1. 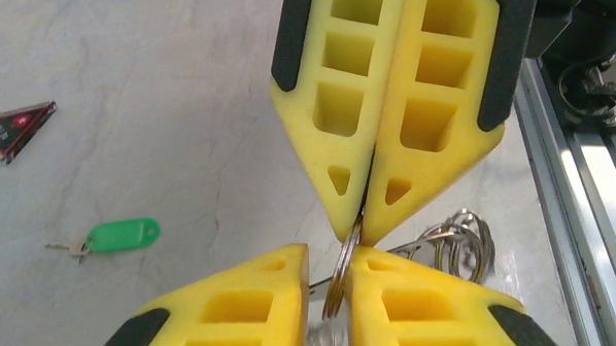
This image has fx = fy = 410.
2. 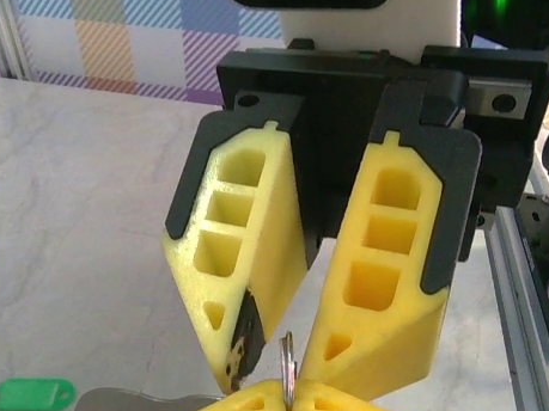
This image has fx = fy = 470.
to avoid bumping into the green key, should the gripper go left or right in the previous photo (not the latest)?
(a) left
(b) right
b
